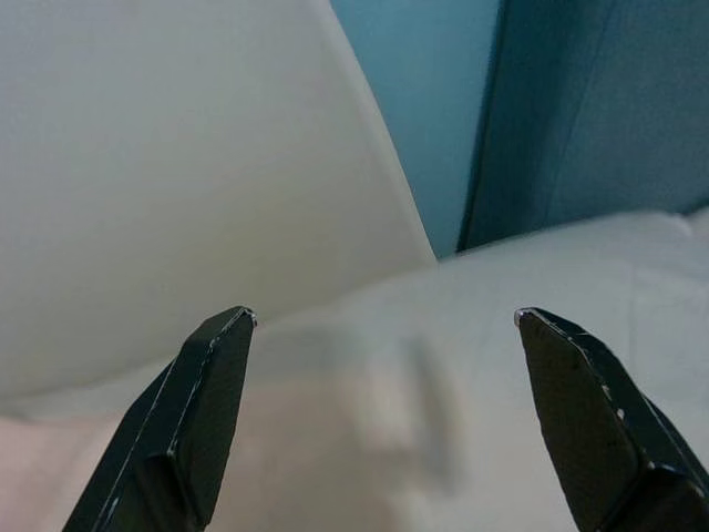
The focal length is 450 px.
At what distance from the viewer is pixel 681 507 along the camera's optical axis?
0.210ft

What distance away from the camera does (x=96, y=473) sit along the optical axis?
0.066 meters

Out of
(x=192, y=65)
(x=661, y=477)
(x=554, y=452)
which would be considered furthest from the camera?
(x=192, y=65)

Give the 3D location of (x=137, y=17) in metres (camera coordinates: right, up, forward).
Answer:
(-0.105, 0.118, 0.214)

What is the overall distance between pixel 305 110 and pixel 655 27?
0.788 feet

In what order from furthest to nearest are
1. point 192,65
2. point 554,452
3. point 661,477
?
1. point 192,65
2. point 554,452
3. point 661,477

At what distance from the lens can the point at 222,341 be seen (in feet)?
0.287

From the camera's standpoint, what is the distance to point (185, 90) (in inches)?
9.49

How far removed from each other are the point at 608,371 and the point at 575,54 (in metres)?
0.341

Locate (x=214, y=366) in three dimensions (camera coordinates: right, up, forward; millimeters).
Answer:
(-26, -18, 81)

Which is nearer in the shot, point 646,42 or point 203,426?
point 203,426

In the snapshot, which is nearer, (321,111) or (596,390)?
(596,390)

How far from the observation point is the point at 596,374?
7.8 centimetres

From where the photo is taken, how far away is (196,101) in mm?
248

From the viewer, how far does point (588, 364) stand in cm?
8.0

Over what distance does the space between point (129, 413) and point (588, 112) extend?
1.292ft

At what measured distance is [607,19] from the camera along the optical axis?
312mm

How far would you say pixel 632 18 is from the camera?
0.995 feet

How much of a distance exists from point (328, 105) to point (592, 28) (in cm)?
20.1

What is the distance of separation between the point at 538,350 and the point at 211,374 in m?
0.070

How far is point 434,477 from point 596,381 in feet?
0.369

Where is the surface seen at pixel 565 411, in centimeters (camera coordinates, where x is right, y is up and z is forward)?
(4.0, -2.9, 8.8)

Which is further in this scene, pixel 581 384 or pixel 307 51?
pixel 307 51
